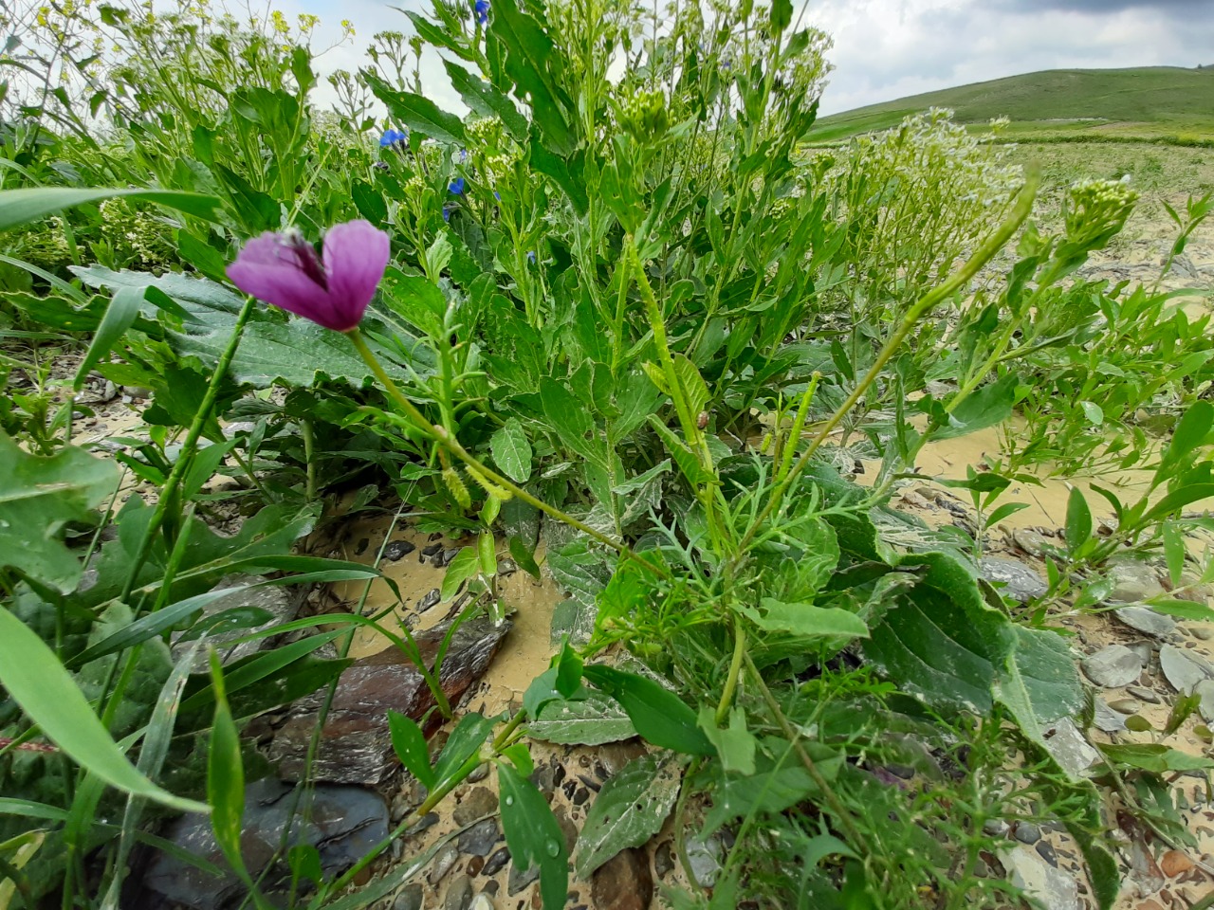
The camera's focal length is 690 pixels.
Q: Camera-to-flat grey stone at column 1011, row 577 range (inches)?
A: about 16 inches
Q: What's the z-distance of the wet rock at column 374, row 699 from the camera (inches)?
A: about 14 inches
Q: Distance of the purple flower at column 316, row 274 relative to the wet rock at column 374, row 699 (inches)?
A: about 9 inches
